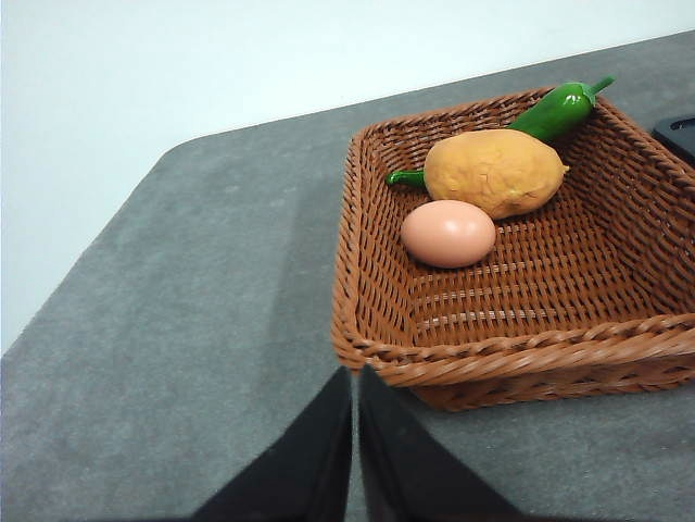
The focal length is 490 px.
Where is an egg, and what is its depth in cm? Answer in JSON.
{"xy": [447, 233], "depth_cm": 30.0}
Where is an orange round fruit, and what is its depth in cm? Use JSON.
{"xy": [494, 173], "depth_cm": 32.1}
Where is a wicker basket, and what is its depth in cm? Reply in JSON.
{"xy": [380, 327], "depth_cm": 25.0}
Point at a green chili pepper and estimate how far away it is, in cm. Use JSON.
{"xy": [561, 109], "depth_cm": 35.7}
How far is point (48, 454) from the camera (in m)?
0.28
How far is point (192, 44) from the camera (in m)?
0.65
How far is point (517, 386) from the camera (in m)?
0.22
